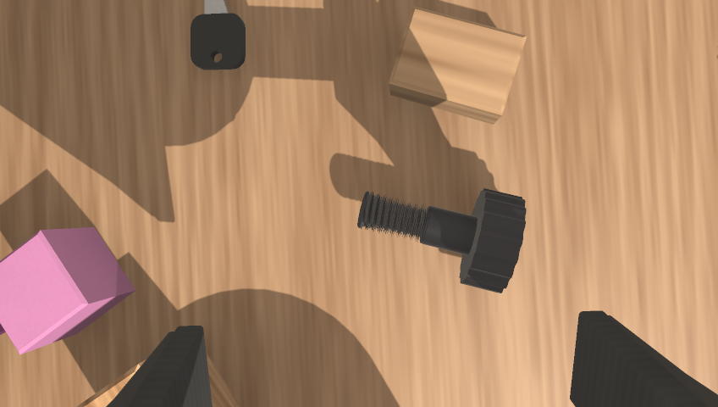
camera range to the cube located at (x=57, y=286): 5.6 inches
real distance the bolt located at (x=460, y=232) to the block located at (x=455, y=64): 1.9 inches
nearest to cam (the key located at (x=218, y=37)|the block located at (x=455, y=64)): the block
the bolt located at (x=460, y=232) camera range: 5.4 inches
